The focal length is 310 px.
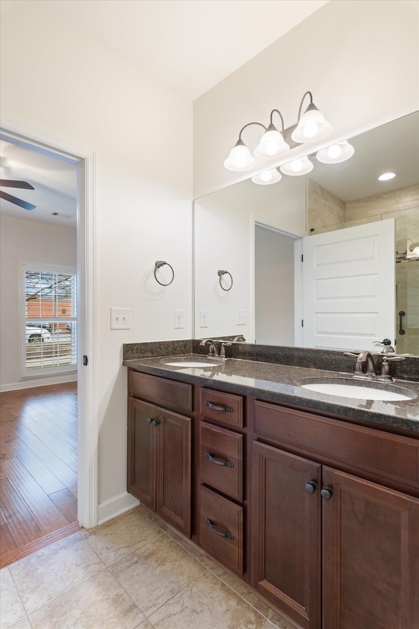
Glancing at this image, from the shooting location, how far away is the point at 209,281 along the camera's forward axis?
221 cm

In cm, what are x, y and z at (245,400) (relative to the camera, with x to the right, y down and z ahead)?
(14, 33, 119)

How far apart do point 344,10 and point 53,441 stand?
3.62 meters

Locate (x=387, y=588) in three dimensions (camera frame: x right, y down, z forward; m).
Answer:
(0.48, 0.74, 0.82)

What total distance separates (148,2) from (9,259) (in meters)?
4.28

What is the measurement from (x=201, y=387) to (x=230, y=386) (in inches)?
7.9

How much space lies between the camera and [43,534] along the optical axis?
1631 millimetres

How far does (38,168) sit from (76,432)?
2.68 metres

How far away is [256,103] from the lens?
184 cm

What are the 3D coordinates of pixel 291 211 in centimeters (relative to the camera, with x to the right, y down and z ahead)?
(46, -58, 172)

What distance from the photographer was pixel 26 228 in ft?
16.0

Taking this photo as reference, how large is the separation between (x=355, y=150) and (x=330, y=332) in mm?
883

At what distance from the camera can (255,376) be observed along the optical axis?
4.49 ft

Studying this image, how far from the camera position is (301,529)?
1.00 m

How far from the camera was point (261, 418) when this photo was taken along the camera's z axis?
1.13m

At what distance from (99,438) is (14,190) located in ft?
11.4

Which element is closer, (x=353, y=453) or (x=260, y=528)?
(x=353, y=453)

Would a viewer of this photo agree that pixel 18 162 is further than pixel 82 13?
Yes

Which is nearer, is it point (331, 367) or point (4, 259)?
point (331, 367)

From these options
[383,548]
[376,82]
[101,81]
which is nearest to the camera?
[383,548]

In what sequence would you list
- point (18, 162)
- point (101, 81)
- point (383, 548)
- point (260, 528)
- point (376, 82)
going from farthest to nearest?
point (18, 162) → point (101, 81) → point (376, 82) → point (260, 528) → point (383, 548)

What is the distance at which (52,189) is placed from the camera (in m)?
3.66

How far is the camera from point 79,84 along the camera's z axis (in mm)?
1662
